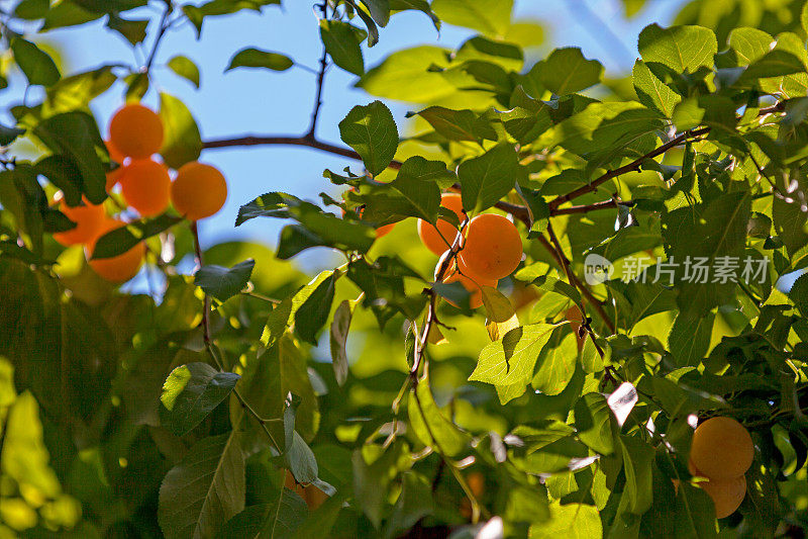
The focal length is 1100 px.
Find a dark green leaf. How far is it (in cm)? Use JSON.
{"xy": [131, 236], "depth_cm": 56.3}
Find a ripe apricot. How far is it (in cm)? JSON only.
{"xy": [721, 448], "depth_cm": 46.3}
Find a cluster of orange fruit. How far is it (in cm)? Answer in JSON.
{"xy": [140, 191], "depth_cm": 61.0}
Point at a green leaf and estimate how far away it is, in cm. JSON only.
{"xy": [410, 76], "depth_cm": 62.2}
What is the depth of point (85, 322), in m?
0.583
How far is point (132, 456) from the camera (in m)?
0.578
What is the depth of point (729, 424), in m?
0.466
